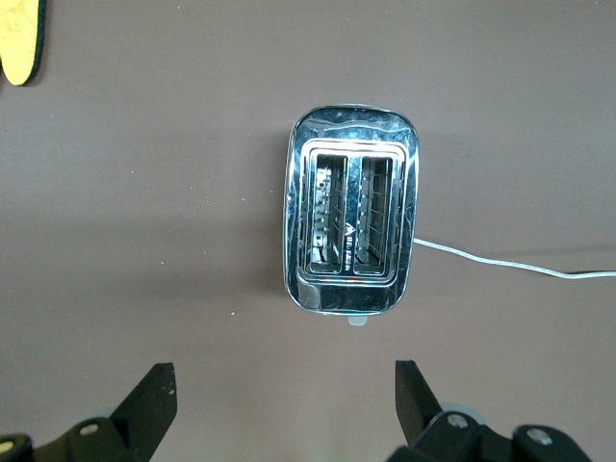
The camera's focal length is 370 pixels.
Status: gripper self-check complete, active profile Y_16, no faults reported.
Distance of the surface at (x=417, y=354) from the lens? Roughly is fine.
0.66 m.
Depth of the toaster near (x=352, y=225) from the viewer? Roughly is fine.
0.44 m.
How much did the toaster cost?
The photo can't show what the toaster cost, so I can't tell.
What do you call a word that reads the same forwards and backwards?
A palindrome
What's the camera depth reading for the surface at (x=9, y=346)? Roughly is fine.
0.63 m.
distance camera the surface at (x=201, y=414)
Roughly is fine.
0.67 m.
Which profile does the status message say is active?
Y_16
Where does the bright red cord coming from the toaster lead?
The cord is white, not red, and it runs off the right edge of the photo.
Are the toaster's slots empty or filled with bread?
The toaster's slots look empty.
